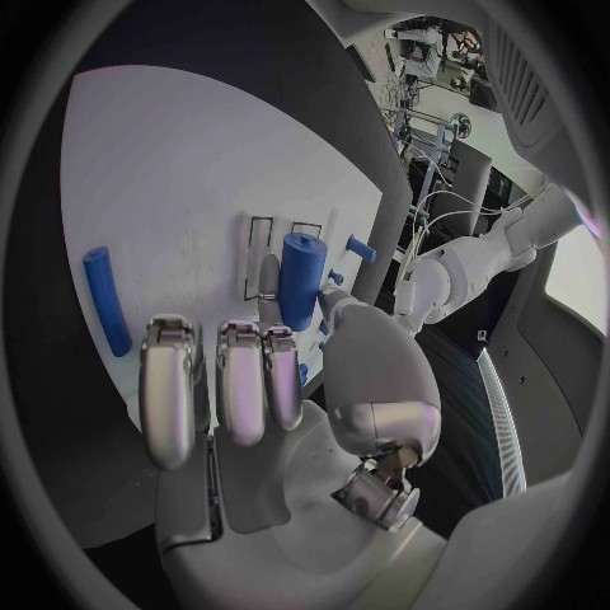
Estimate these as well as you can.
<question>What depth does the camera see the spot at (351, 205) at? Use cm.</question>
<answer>22.0</answer>
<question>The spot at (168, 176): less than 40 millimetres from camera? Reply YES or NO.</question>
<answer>NO</answer>
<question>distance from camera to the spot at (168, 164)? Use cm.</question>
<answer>6.5</answer>
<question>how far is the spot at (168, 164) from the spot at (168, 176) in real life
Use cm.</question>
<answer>0.5</answer>
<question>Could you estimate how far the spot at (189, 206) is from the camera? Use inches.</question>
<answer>3.3</answer>
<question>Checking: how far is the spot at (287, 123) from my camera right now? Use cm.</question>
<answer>10.6</answer>
